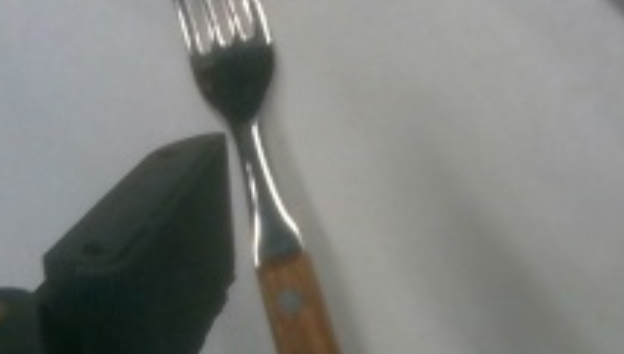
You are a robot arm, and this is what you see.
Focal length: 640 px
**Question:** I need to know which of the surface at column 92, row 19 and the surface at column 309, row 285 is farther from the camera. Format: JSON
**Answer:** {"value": "surface at column 92, row 19"}

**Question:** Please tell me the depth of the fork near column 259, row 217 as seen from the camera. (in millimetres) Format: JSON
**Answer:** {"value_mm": 171}

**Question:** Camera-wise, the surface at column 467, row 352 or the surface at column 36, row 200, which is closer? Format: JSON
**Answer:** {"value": "surface at column 467, row 352"}

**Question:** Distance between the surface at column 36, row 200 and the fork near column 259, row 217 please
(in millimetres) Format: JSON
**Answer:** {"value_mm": 65}

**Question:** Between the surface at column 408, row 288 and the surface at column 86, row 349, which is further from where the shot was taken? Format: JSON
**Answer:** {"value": "surface at column 408, row 288"}

